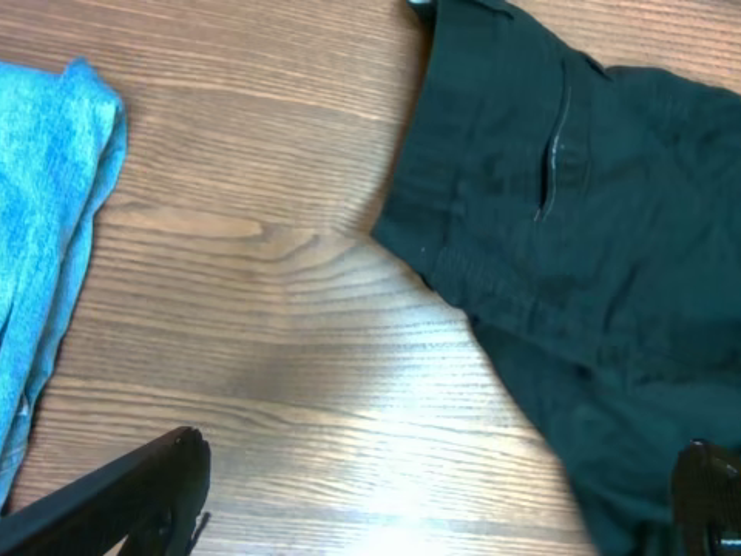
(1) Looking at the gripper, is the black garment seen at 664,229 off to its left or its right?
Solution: right
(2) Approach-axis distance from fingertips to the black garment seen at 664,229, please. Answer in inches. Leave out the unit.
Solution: 12.1
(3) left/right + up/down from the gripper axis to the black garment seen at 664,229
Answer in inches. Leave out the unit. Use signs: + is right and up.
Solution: [6.9, -2.7]
